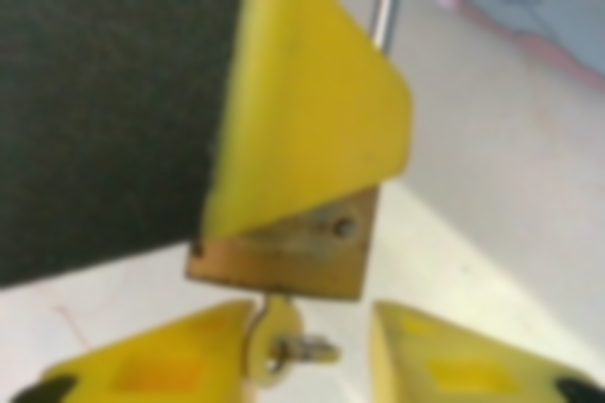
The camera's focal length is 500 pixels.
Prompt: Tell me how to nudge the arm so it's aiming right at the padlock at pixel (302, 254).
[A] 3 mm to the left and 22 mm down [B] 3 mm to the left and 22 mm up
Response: [B] 3 mm to the left and 22 mm up

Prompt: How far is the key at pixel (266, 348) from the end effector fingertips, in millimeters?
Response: 17 mm

